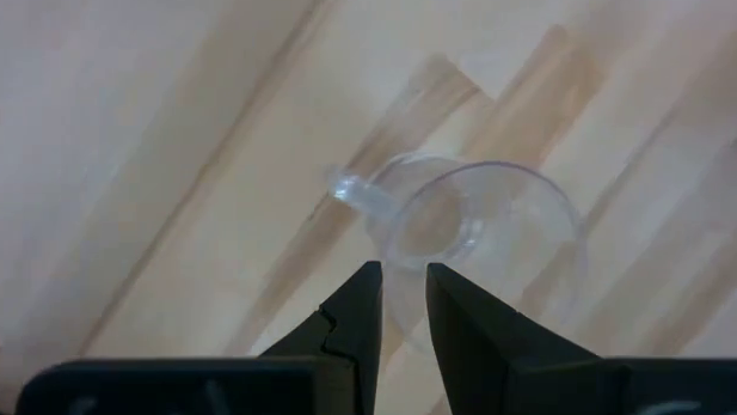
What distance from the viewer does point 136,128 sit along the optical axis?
0.170 m

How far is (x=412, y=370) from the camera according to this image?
22.5cm

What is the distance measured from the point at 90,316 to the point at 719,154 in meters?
0.359

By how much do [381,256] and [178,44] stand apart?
0.136 metres

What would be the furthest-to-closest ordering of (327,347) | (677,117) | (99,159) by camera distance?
1. (677,117)
2. (99,159)
3. (327,347)

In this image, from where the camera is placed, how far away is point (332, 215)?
0.195m

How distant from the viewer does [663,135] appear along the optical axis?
8.70 inches

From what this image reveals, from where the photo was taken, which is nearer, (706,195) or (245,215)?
(245,215)

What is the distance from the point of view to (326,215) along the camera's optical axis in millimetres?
195

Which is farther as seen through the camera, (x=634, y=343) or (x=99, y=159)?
(x=634, y=343)

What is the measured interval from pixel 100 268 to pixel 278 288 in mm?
83

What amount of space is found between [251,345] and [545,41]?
0.716ft

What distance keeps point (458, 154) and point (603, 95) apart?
8.9 centimetres

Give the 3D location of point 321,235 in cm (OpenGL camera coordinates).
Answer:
(-2.4, -1.4, -19.6)

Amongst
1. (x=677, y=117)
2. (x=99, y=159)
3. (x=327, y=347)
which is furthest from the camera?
(x=677, y=117)

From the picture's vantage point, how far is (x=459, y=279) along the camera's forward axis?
0.305ft

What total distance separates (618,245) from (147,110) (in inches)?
10.41

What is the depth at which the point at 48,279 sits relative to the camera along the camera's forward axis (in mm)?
176

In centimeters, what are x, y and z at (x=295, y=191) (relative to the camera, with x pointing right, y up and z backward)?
(-3.5, 0.8, -18.9)

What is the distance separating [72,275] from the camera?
0.583ft

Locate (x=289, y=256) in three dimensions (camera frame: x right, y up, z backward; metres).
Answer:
(-0.040, -0.025, -0.196)

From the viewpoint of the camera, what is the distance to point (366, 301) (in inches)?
3.09
